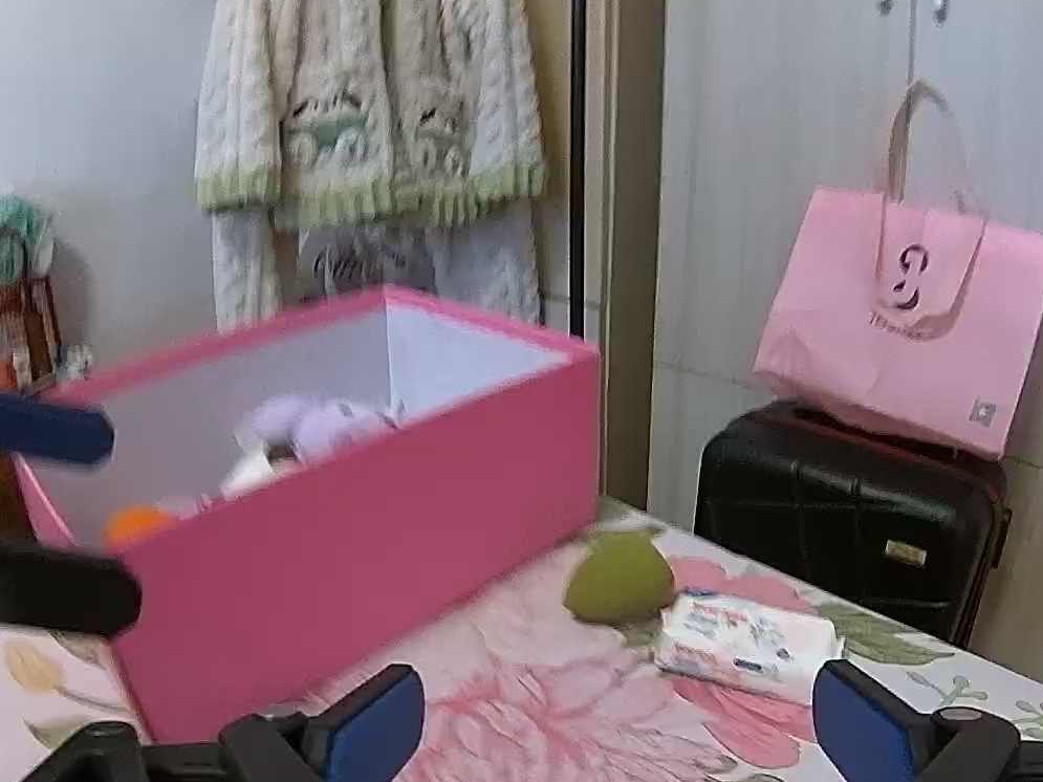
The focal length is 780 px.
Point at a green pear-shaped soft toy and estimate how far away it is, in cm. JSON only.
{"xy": [620, 580], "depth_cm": 37.8}
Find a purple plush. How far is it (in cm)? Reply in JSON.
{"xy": [310, 424], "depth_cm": 38.8}
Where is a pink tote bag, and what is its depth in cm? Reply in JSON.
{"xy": [908, 324], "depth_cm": 82.5}
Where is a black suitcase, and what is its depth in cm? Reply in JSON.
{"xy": [846, 513], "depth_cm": 84.4}
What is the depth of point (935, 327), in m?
0.808
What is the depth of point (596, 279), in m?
1.323
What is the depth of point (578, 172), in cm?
87.1
